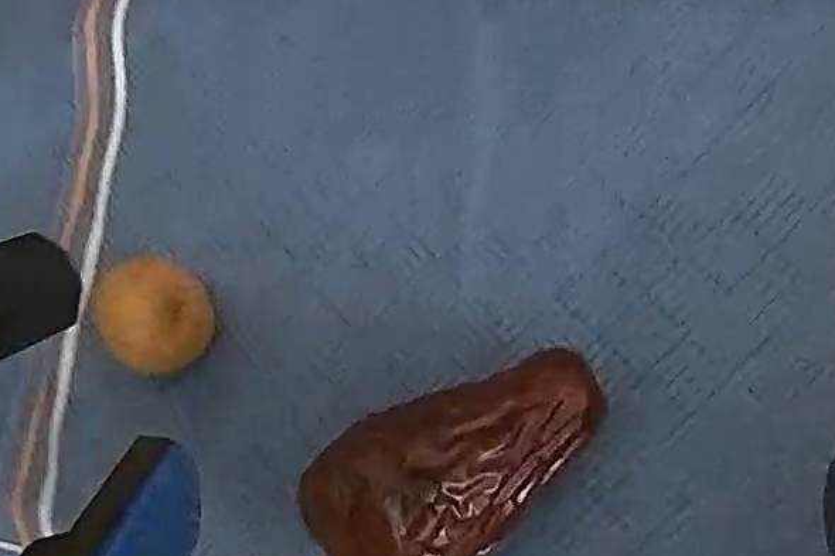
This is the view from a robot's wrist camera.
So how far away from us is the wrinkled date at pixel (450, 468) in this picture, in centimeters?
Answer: 13.3 centimeters
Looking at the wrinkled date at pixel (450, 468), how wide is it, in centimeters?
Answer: 2.7 centimeters
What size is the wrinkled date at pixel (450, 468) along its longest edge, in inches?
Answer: 2.2 inches
